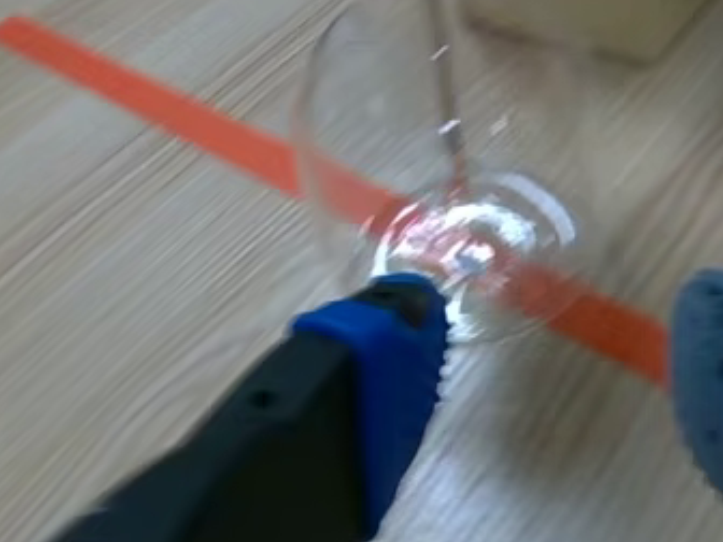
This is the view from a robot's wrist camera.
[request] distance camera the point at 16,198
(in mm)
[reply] 357 millimeters
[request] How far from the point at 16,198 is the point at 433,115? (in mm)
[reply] 206 millimeters
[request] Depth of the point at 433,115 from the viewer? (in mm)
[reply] 219 millimeters
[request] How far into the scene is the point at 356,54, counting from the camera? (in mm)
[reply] 217 millimeters
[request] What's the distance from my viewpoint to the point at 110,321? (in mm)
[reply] 304 millimeters
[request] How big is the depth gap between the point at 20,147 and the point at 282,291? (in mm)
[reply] 83 millimeters
